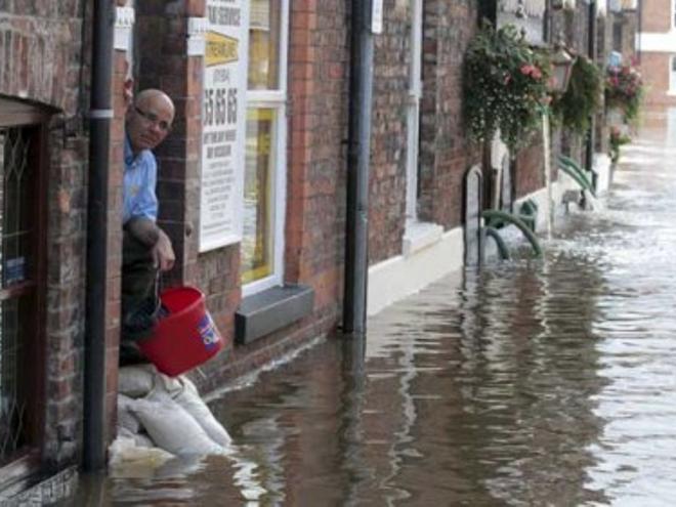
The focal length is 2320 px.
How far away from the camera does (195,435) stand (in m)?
9.88

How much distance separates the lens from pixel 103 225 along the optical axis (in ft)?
29.8

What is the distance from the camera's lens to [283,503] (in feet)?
29.5

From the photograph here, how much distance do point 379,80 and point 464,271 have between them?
4.06 meters

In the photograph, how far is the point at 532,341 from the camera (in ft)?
47.2

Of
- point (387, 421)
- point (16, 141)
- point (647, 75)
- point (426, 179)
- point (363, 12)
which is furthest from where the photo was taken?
point (647, 75)

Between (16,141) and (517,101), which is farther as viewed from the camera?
(517,101)

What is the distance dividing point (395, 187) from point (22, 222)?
23.9ft

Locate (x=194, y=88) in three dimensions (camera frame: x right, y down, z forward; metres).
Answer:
(-0.67, -0.77, 10.87)

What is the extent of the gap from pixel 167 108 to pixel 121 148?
651mm

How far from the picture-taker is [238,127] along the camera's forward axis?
11940 millimetres

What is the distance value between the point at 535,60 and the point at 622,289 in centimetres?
249

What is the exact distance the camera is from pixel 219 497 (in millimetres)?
9058

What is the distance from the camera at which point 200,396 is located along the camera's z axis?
11095 mm

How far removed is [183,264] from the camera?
10860 millimetres

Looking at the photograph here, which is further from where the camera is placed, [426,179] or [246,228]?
[426,179]

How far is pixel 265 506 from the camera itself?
8919 mm

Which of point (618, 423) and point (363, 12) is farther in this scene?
point (363, 12)

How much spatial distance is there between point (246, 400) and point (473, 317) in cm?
437

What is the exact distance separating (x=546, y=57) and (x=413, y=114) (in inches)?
128

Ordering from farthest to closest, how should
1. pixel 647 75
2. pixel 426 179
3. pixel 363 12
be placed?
pixel 647 75 → pixel 426 179 → pixel 363 12

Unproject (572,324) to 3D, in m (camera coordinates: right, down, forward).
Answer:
(1.55, 0.47, 15.40)

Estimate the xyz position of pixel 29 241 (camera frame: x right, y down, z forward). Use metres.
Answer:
(-1.17, -0.05, 8.77)
